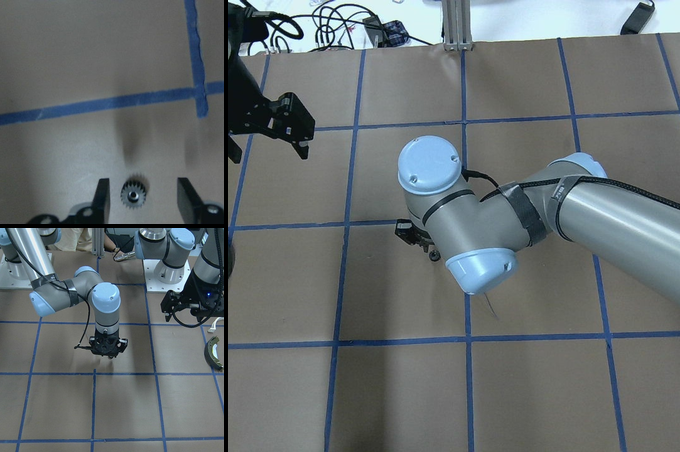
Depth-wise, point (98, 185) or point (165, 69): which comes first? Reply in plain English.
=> Looking at point (98, 185) and point (165, 69), what sits nearer the lens is point (98, 185).
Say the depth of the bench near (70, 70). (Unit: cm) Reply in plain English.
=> From the viewpoint of this photo, the bench near (70, 70) is 19.1 centimetres away.
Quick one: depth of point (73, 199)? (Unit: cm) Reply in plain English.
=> The distance between the lens and point (73, 199) is 20.0 centimetres.
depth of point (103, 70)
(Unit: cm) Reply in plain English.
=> In camera coordinates, point (103, 70) has a depth of 18.6 centimetres.
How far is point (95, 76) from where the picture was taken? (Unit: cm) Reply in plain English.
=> Seen from the camera, point (95, 76) lies at a depth of 18.8 centimetres.
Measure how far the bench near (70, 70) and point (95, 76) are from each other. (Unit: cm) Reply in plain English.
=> Between the bench near (70, 70) and point (95, 76), the distance is 2.3 centimetres.
